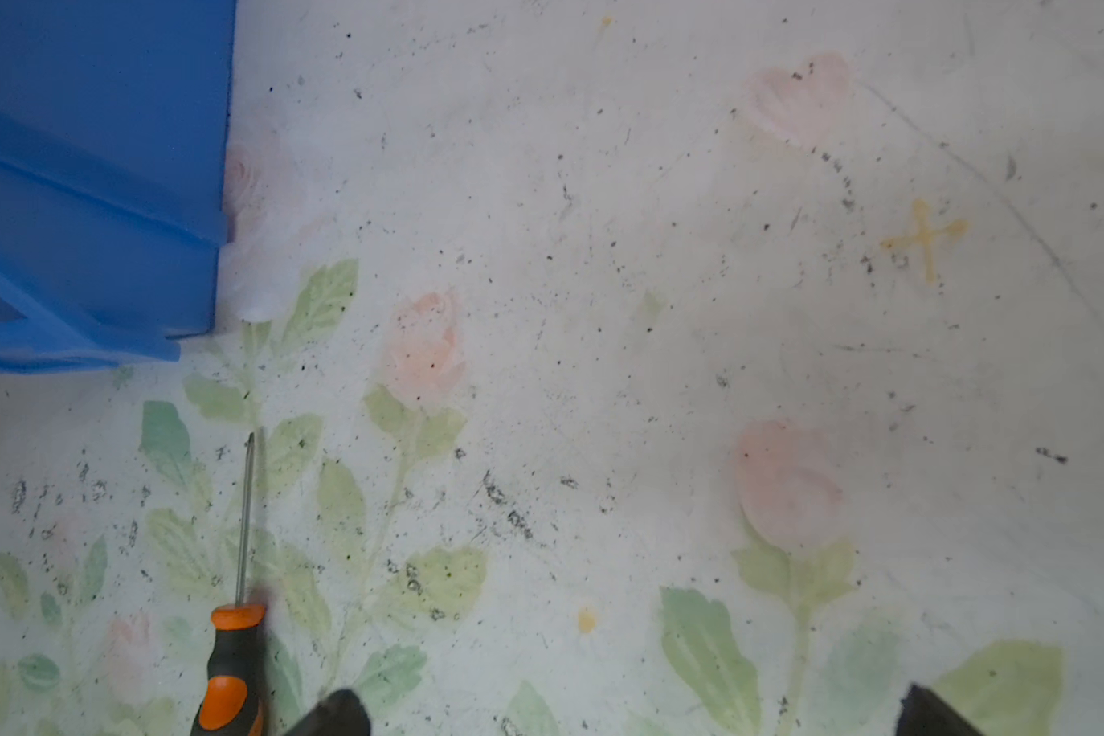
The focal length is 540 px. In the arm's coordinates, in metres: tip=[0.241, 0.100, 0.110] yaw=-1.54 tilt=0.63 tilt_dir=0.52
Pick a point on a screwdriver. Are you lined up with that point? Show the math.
Screwdriver: pixel (228, 725)
Spot straight below the gripper: (717, 582)
Gap right in the picture ≈ -0.205 m
Gap up in the picture ≈ -0.064 m
Picture right, in the arm's axes = (cos(yaw), sin(yaw)) = (cos(-1.54), sin(-1.54)) = (0.031, -1.000)
Picture up, in the arm's axes = (-sin(yaw), cos(yaw)) = (1.000, 0.031)
Move = gap right · picture right + gap up · picture up = -0.205 · (0.031, -1.000) + (-0.064) · (1.000, 0.031) = (-0.070, 0.203) m
New position = tip + move = (0.241, 0.100) + (-0.070, 0.203) = (0.171, 0.303) m
Distance to move = √((-0.070)² + 0.203²) = 0.215 m
Lined up (within 0.02 m)? 0.215 ≥ 0.02, so no
